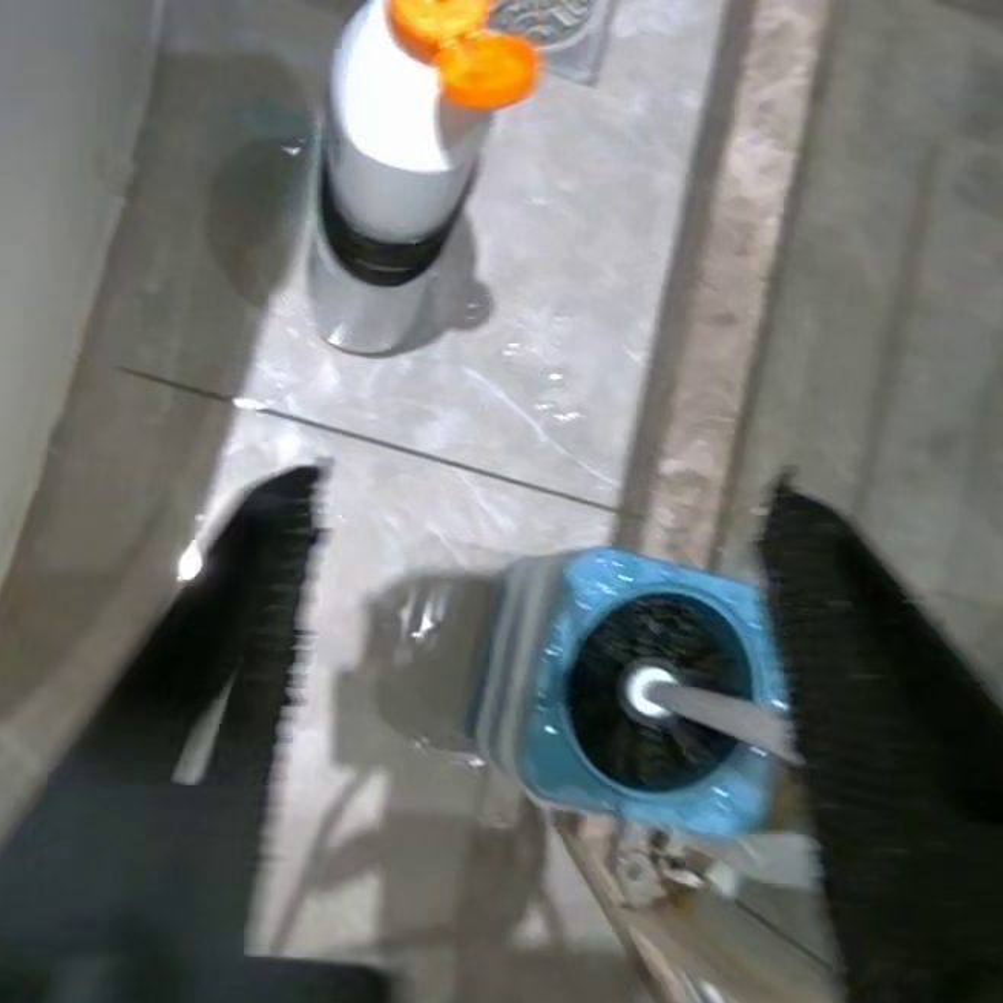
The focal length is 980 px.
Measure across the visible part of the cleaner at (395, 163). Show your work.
Physical span ≈ 5.7 cm
Edges: (324, 128), (464, 198)
Span in pixels = sqrt((464 - 324)^2 + (198 - 128)^2) = 157 px
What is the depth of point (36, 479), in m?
0.54
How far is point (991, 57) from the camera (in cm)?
59.9
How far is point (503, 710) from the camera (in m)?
0.43
